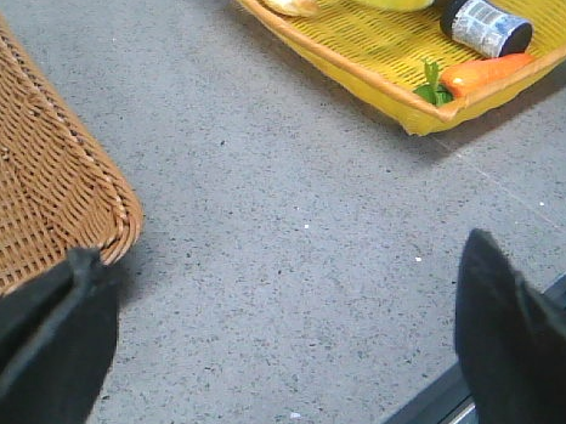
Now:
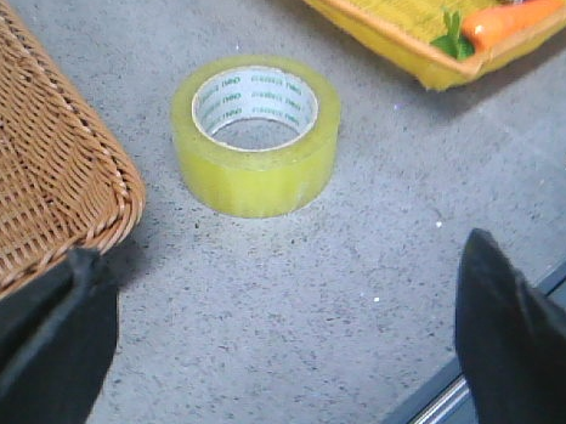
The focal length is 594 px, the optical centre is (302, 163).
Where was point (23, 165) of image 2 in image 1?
[27, 195]
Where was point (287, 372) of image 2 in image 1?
[269, 393]
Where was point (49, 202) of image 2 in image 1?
[49, 229]
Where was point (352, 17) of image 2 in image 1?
[340, 66]
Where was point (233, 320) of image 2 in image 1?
[220, 343]
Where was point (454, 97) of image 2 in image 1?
[435, 143]
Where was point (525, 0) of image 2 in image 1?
[501, 56]
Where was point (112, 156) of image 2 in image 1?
[113, 183]
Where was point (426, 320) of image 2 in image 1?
[404, 348]
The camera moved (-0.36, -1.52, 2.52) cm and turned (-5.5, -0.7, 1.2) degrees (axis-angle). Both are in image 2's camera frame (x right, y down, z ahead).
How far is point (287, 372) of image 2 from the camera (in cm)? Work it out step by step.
Same point in image 1: (269, 393)
Lens distortion: small
Without the rotation = (269, 393) rotated by (5.5, 0.7, -1.2) degrees = (281, 330)
Parallax in y = 330 - 372 = -42 px
Pixels from centre = 330 - 163 = 167 px
Depth = (focal length * move down - pixels from centre * move ahead) / parallax = (594 * (-1.52) - 167 * 2.52) / (-42) = (-902.88 - 420.84) / (-42) = -1323.72 / (-42) = 31.5 cm
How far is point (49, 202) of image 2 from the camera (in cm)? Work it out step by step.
Same point in image 1: (49, 229)
Lens distortion: small
Without the rotation = (49, 229) rotated by (5.5, 0.7, -1.2) degrees = (60, 177)
Parallax in y = 177 - 202 = -25 px
Pixels from centre = 177 - 163 = 14 px
Depth = (focal length * move down - pixels from centre * move ahead) / parallax = (594 * (-1.52) - 14 * 2.52) / (-25) = (-902.88 - 35.28) / (-25) = -938.16 / (-25) = 37.5 cm
